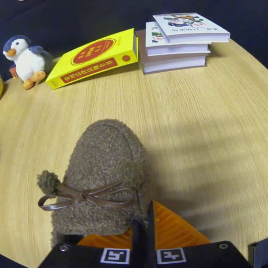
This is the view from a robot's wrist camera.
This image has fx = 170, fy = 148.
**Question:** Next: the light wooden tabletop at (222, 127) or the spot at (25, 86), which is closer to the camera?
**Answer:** The light wooden tabletop at (222, 127) is closest.

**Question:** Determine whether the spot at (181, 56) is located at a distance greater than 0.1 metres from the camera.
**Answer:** Yes.

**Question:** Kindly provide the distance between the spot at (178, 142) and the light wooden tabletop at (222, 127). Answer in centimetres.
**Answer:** 8 centimetres

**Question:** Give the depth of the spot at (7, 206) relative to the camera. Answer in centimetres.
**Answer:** Maybe 26 centimetres.

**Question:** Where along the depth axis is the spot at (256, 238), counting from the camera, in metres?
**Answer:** That's 0.14 metres.

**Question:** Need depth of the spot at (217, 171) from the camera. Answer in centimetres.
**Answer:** Looks like 22 centimetres.

